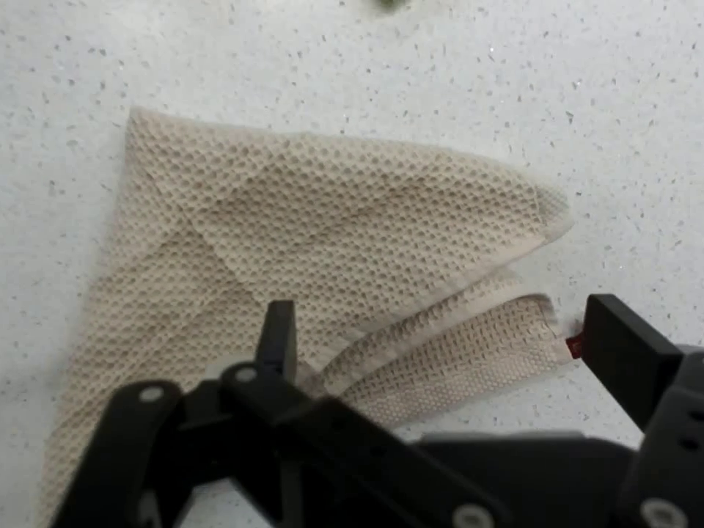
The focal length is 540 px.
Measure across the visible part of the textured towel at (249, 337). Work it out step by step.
Actual size ≈ 23.0 cm
Edges: (83, 316), (533, 374)
Size in the image = sqrt((533 - 83)^2 + (374 - 316)^2) = 454 px
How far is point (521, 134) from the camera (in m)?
0.269
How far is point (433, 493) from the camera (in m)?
0.074
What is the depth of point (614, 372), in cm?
14.4
